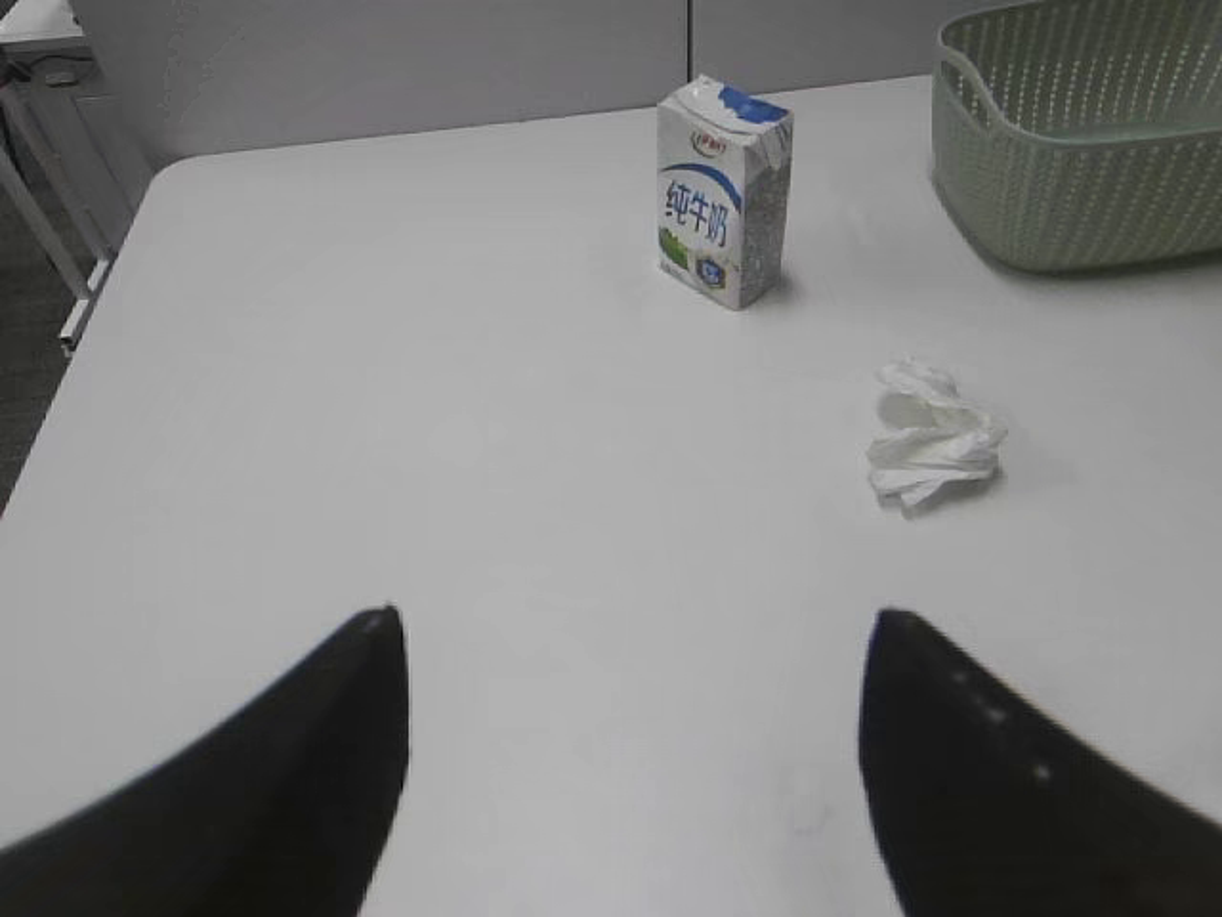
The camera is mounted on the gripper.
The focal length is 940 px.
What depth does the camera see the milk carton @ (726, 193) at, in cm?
46.4

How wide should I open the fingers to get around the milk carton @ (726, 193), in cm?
6.9

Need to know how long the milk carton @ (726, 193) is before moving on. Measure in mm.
113

